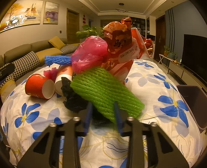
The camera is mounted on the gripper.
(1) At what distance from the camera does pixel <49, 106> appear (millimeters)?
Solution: 149
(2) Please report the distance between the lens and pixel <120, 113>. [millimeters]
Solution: 87
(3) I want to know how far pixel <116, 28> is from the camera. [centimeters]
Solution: 10.0
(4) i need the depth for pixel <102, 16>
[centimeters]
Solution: 355.2
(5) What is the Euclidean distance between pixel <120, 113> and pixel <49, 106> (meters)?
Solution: 0.155
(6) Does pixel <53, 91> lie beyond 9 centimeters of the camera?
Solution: yes
